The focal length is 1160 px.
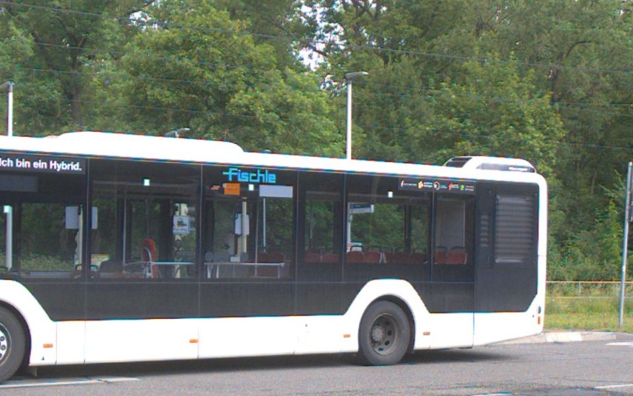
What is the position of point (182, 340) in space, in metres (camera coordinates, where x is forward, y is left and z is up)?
(15.15, 1.76, -1.79)

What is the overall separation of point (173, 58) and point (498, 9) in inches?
1199

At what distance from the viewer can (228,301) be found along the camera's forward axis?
15.5 m

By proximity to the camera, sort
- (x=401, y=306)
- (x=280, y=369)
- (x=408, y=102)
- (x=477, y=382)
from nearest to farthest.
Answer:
(x=477, y=382) → (x=280, y=369) → (x=401, y=306) → (x=408, y=102)

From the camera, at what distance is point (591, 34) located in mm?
62088

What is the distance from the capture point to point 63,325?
14226 mm

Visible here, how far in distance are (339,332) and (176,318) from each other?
8.55 feet

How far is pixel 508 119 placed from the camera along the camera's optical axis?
53264 mm

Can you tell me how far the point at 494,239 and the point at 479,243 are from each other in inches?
10.3

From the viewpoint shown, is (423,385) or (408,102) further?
(408,102)

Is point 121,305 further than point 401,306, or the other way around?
point 401,306

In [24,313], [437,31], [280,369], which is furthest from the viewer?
[437,31]

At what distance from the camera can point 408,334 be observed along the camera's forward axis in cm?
1728

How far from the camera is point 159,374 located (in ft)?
50.4

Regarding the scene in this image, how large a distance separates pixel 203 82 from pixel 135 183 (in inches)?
1093

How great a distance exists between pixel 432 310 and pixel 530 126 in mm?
36980

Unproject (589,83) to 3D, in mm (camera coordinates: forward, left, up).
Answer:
(64979, -15099, 6007)

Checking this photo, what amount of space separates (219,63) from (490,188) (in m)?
25.5

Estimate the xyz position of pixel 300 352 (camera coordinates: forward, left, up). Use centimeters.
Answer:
(1614, 23, -205)

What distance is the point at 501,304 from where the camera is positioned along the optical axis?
18.3 metres

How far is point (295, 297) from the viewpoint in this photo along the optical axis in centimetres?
1612

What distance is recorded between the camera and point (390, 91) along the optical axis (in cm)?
6839
